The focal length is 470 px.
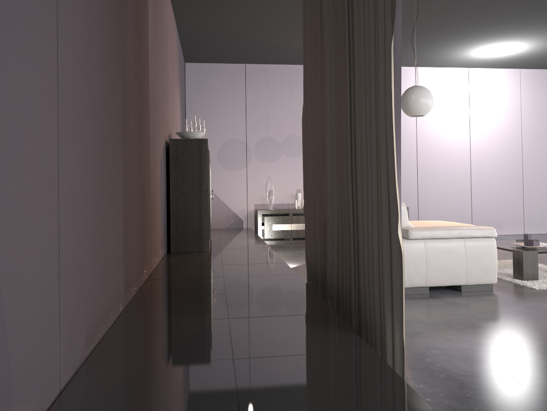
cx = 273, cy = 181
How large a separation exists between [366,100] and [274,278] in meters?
1.41

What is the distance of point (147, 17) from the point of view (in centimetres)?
335

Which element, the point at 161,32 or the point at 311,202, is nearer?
the point at 311,202

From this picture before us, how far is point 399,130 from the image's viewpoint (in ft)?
7.42

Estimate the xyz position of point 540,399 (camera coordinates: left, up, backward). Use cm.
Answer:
(-109, -89, -194)

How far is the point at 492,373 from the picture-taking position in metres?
2.21

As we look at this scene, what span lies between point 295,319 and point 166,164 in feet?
9.24

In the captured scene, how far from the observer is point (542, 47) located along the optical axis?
728 centimetres

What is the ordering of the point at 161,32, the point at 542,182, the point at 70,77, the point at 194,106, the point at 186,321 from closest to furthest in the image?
the point at 70,77 → the point at 186,321 → the point at 161,32 → the point at 194,106 → the point at 542,182

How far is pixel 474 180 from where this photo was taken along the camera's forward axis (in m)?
8.44

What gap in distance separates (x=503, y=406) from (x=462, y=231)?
2.19 m

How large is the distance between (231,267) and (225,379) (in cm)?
209

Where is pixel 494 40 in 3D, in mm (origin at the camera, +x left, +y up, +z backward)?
(-3232, 2062, -6923)

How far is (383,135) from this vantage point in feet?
6.45

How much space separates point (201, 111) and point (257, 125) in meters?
0.97

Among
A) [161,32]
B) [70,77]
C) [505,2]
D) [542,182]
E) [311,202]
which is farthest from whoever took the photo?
[542,182]

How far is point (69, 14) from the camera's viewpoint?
1508 millimetres

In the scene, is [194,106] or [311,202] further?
[194,106]

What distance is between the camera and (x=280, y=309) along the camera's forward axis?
2.28m

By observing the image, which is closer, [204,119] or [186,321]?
[186,321]

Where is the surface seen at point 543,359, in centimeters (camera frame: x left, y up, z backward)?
(-136, -89, -238)

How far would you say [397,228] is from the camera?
1.84 metres

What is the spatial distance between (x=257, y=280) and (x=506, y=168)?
7.04 meters
